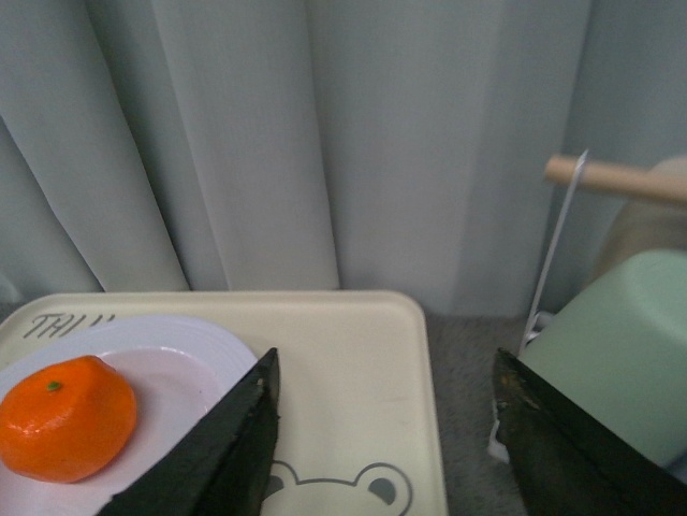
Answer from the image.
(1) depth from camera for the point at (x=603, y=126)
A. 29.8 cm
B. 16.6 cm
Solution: A
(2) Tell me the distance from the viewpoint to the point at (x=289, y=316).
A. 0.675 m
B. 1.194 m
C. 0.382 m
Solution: C
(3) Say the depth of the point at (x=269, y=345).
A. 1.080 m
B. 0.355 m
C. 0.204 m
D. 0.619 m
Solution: B
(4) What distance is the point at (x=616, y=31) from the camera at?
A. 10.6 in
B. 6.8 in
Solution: A
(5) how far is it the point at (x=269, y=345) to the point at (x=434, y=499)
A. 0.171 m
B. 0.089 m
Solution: A
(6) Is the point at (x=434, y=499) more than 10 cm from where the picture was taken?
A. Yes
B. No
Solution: A
